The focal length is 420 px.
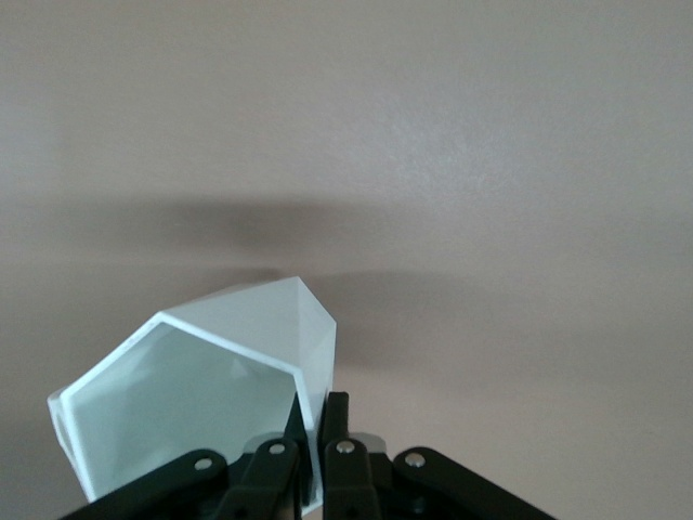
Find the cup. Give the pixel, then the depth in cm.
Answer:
(200, 402), 18.6 cm

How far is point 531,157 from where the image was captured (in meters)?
0.244

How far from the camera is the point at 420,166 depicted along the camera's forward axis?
0.246 m

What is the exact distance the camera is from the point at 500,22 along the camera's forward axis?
22.9cm

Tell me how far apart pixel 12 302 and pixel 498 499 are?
29.5 centimetres

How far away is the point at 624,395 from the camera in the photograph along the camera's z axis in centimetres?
27.3

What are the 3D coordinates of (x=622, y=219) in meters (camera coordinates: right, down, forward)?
(0.165, -0.026, 0.251)

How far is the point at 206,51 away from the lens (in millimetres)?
233

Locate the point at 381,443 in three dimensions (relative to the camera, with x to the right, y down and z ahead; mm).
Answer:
(16, 93, 212)

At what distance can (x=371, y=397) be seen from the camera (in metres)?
0.273

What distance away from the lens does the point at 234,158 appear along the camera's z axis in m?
0.244

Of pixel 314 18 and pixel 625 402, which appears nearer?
pixel 314 18

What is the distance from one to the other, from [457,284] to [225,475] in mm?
184

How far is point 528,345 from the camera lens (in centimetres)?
26.7

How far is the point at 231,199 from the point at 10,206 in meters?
0.131

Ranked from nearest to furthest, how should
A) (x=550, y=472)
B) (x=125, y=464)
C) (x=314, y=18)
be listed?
(x=125, y=464) → (x=314, y=18) → (x=550, y=472)

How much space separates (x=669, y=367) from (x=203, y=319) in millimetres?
290

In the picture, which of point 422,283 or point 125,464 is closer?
point 125,464

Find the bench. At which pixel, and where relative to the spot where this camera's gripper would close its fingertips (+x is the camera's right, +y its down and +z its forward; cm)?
[487, 163], offset (9.2, -11.8, 8.1)
